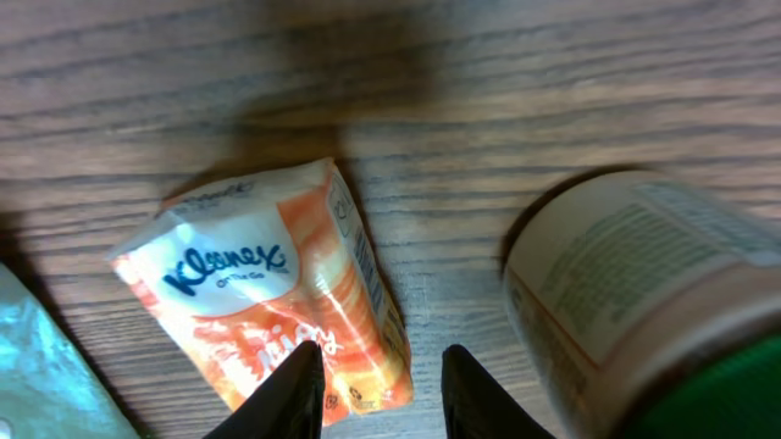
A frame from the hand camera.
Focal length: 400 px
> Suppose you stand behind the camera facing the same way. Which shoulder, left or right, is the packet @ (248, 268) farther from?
right
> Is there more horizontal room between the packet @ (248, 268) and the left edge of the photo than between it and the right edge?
no
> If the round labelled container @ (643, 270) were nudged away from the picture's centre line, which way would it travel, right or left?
right
